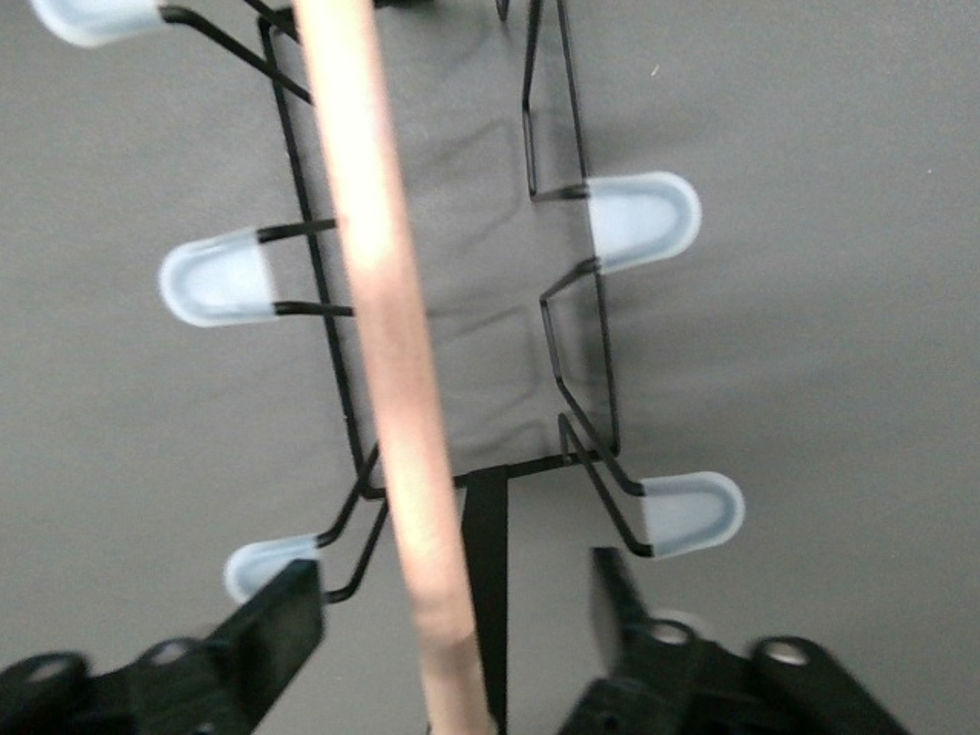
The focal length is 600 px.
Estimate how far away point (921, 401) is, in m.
0.294
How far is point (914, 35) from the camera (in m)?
0.261
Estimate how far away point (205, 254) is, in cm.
11.0
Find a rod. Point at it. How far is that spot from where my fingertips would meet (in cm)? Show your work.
Where the fingertips would meet: pixel (457, 598), depth: about 16.4 cm
Rod: pixel (377, 308), depth: about 10.4 cm
Ahead = object depth - fingertip depth = 10.4 - 16.4 = -6.0 cm
Right of the fingertips: about -1.0 cm
Down from the fingertips: about -7.4 cm
Distance = sqrt(ahead^2 + right^2 + down^2) = sqrt((-6.0)^2 + (-1.0)^2 + (-7.4)^2) = 9.6 cm
